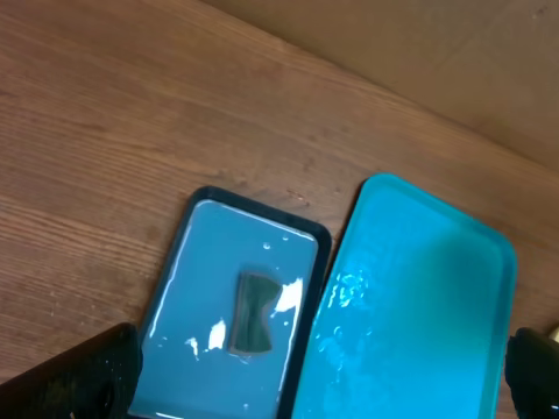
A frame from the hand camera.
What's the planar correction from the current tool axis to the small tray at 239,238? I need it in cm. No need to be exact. 11 centimeters left / 18 centimeters down
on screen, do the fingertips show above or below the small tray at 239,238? below
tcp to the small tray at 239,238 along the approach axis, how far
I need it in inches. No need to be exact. approx. 14 inches
